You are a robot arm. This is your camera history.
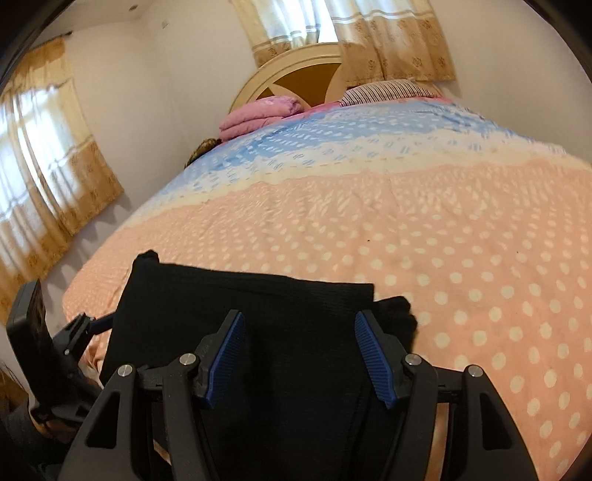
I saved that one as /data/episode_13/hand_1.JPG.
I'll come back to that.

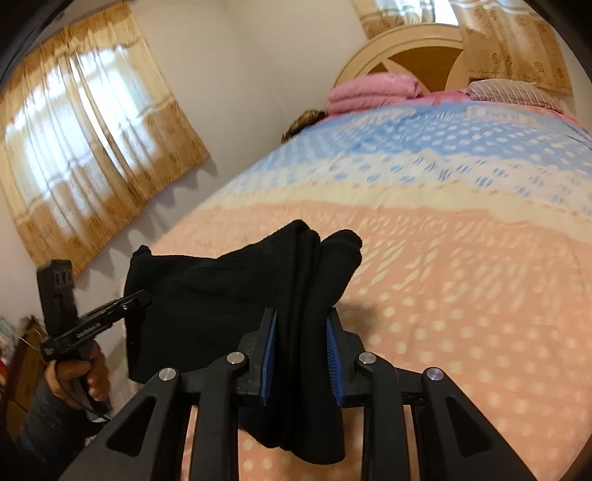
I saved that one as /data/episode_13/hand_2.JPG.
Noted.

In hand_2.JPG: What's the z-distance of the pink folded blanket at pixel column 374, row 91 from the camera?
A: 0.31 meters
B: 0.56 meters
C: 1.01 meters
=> C
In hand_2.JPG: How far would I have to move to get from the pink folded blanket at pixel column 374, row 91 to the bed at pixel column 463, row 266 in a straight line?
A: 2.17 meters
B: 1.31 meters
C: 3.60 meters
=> B
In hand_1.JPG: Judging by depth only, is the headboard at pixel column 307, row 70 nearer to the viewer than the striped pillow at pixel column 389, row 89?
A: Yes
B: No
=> B
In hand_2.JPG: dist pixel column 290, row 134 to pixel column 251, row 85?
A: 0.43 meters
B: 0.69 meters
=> B
